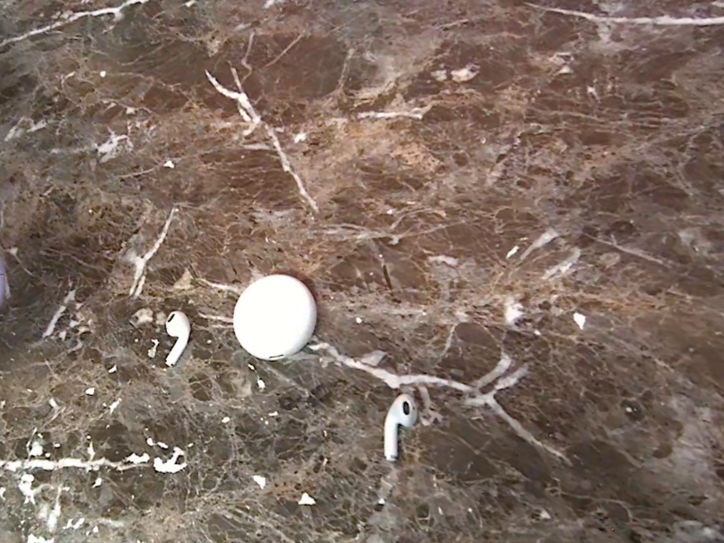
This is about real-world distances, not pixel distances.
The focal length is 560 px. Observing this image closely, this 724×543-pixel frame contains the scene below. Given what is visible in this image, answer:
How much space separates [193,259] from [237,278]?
38 millimetres

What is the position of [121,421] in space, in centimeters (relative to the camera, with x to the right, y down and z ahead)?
(-15.0, 8.7, 32.2)

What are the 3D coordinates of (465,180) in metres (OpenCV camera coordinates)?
(0.056, -0.047, 0.379)

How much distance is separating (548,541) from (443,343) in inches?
4.11

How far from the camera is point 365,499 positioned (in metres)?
0.288

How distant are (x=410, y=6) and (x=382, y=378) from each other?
271 millimetres

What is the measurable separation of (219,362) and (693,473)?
0.779 feet

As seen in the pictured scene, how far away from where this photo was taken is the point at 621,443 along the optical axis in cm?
29.3

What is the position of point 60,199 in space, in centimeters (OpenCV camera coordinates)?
(-24.4, -5.8, 42.5)

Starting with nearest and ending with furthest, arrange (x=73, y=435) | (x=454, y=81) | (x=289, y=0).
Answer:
(x=73, y=435) → (x=454, y=81) → (x=289, y=0)

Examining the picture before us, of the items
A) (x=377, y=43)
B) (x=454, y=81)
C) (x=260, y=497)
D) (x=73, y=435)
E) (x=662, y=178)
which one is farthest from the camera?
(x=377, y=43)

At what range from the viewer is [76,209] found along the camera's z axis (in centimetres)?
41.6

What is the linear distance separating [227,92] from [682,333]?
33.0 cm

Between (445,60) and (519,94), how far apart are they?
0.057m

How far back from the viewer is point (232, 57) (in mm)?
469

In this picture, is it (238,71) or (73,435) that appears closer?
(73,435)

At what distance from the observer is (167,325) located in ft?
1.117

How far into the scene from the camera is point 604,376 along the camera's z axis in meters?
0.310

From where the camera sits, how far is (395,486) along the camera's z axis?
0.290m

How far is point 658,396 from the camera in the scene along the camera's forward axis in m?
0.304

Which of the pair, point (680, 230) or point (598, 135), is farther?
point (598, 135)

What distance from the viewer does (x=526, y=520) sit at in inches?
10.95

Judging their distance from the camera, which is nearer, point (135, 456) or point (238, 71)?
point (135, 456)
